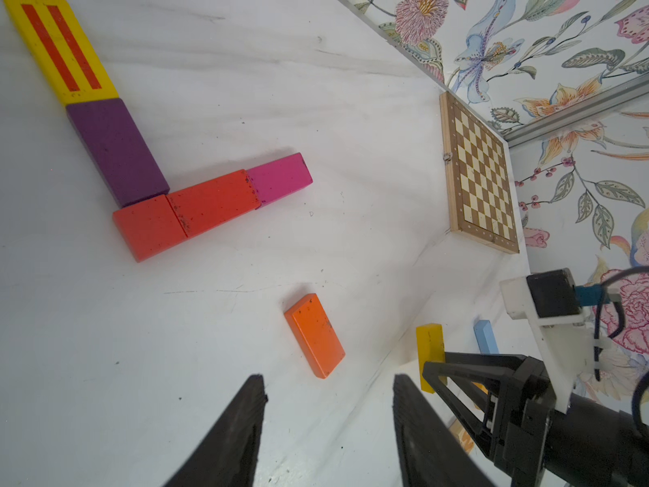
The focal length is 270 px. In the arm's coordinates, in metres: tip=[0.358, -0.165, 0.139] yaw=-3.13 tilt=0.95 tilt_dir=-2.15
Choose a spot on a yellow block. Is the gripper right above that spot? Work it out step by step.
Yellow block: at (45, 21)
Going straight down, the gripper lands at: (218, 355)
Gap right in the picture ≈ -0.119 m
Gap up in the picture ≈ 0.174 m
Picture right, in the arm's axes = (cos(yaw), sin(yaw)) = (cos(-3.13), sin(-3.13)) = (-1.000, -0.012)
Picture up, in the arm's axes = (-sin(yaw), cos(yaw)) = (0.012, -1.000)
Move = gap right × picture right + gap up × picture up = -0.119 × (-1.000, -0.012) + 0.174 × (0.012, -1.000) = (0.121, -0.173) m
Target = tip + move = (0.358, -0.165) + (0.121, -0.173) = (0.479, -0.338) m
Distance to move = √(0.121² + (-0.173)²) = 0.211 m
Lined up (within 0.02 m)? 0.211 ≥ 0.02, so no
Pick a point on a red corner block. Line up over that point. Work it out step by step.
Red corner block: at (148, 224)
Going straight down, the gripper lands at: (218, 355)
Gap right in the picture ≈ -0.054 m
Gap up in the picture ≈ 0.075 m
Picture right, in the arm's axes = (cos(yaw), sin(yaw)) = (cos(-3.13), sin(-3.13)) = (-1.000, -0.012)
Picture up, in the arm's axes = (-sin(yaw), cos(yaw)) = (0.012, -1.000)
Move = gap right × picture right + gap up × picture up = -0.054 × (-1.000, -0.012) + 0.075 × (0.012, -1.000) = (0.055, -0.074) m
Target = tip + move = (0.358, -0.165) + (0.055, -0.074) = (0.413, -0.239) m
Distance to move = √(0.055² + (-0.074)²) = 0.092 m
Lined up to begin with (within 0.02 m)? 0.092 ≥ 0.02, so no
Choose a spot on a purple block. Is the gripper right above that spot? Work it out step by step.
Purple block: at (102, 120)
Going straight down, the gripper lands at: (218, 355)
Gap right in the picture ≈ -0.087 m
Gap up in the picture ≈ 0.129 m
Picture right, in the arm's axes = (cos(yaw), sin(yaw)) = (cos(-3.13), sin(-3.13)) = (-1.000, -0.012)
Picture up, in the arm's axes = (-sin(yaw), cos(yaw)) = (0.012, -1.000)
Move = gap right × picture right + gap up × picture up = -0.087 × (-1.000, -0.012) + 0.129 × (0.012, -1.000) = (0.089, -0.128) m
Target = tip + move = (0.358, -0.165) + (0.089, -0.128) = (0.447, -0.293) m
Distance to move = √(0.089² + (-0.128)²) = 0.156 m
Lined up (within 0.02 m)? 0.156 ≥ 0.02, so no
